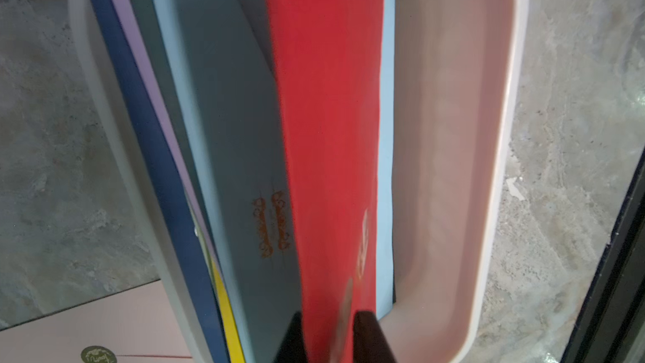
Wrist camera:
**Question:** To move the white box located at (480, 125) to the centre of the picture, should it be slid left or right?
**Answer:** left

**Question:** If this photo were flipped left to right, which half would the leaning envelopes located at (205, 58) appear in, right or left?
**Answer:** right

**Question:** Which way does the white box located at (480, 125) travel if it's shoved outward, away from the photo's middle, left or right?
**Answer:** right

